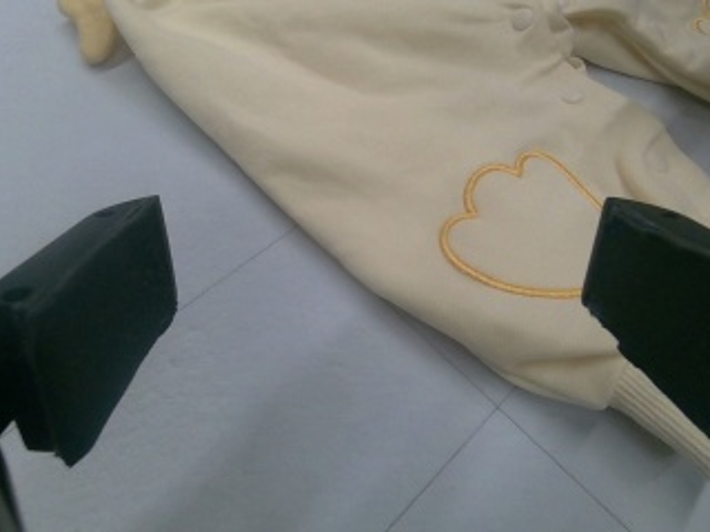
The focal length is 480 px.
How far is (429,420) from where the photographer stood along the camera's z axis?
0.479ft

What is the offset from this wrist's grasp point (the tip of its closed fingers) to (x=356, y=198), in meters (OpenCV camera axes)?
(-0.002, -0.019, 0.061)

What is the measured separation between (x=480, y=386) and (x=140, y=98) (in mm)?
183

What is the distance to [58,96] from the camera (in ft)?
0.678

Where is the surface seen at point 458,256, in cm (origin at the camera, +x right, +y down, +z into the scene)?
(3.3, -0.3, 15.7)

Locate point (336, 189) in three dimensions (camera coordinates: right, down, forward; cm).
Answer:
(-0.7, -2.7, 17.1)

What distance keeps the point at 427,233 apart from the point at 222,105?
94 millimetres

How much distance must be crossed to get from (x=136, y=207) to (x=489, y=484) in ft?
0.390

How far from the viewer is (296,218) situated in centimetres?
17.4

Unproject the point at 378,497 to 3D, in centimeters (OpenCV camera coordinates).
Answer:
(0.6, 6.5, 13.5)

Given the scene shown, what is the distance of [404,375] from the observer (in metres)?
0.153

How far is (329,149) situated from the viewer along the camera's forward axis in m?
0.176

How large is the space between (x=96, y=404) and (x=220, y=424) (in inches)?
3.01

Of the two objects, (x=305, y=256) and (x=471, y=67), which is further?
(x=471, y=67)

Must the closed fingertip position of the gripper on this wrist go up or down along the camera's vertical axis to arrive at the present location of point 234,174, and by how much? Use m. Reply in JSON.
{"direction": "up", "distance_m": 0.032}

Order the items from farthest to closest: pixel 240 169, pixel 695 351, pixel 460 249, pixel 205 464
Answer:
pixel 240 169 → pixel 460 249 → pixel 205 464 → pixel 695 351

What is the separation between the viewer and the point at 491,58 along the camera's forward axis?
20.4 centimetres

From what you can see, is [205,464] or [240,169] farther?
[240,169]

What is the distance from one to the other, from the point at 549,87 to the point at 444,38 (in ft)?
0.158

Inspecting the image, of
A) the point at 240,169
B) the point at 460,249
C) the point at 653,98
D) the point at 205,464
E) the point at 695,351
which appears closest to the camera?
the point at 695,351

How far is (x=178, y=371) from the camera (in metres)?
0.149

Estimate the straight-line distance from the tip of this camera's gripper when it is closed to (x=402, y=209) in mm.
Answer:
62

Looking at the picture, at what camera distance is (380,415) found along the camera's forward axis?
146 millimetres

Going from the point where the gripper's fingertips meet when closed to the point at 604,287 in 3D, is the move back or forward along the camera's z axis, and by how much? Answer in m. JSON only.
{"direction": "back", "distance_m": 0.020}

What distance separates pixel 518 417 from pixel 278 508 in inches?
2.97

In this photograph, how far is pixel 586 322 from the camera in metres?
0.141

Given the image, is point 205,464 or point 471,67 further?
point 471,67
